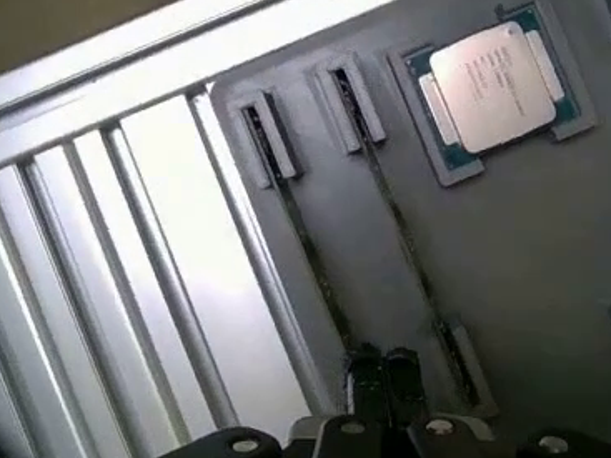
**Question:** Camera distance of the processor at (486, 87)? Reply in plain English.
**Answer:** Estimated at 23.9 centimetres.

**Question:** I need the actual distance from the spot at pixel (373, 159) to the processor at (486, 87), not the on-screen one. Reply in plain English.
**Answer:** Around 5.1 centimetres, point to point.

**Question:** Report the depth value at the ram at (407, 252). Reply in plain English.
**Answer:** 25.8 centimetres or so.

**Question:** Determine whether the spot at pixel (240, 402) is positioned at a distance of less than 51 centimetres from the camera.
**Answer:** yep

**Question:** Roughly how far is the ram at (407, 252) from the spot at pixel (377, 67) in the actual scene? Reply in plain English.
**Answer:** That's roughly 7.4 centimetres.

